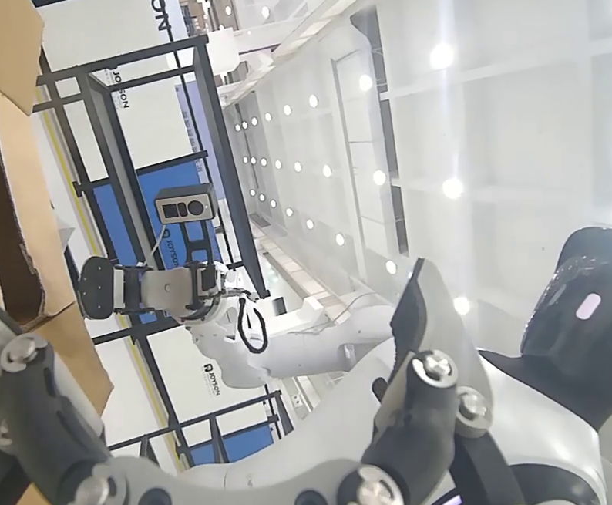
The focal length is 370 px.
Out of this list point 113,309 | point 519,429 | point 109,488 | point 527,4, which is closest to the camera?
point 109,488

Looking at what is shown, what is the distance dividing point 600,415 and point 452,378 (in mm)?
579

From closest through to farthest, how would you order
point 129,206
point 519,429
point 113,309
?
point 113,309 → point 519,429 → point 129,206

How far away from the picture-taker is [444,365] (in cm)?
8.5

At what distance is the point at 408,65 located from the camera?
508.4 cm

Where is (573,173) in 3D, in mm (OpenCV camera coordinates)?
(2680, -796, 4112)

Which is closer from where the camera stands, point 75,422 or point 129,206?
point 75,422

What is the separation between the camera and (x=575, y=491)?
41.0 centimetres

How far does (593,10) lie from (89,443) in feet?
16.287

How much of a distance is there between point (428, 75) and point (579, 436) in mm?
5195

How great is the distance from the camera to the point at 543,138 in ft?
13.698

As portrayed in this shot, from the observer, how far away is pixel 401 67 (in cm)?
517.9

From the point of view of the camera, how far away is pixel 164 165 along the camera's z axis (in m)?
2.806

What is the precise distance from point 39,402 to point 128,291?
30.7cm

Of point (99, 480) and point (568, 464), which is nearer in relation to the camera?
point (99, 480)

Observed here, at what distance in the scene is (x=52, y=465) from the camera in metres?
0.060

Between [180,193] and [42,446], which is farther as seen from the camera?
[180,193]

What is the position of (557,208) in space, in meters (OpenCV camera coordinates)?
(2.637, -0.466, 4.307)

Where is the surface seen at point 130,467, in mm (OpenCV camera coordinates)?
(-29, 37, 58)

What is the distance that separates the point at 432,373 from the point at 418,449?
1.7 centimetres

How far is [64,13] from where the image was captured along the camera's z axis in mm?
2303

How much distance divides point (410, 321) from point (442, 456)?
0.122 ft

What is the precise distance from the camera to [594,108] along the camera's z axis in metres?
3.905
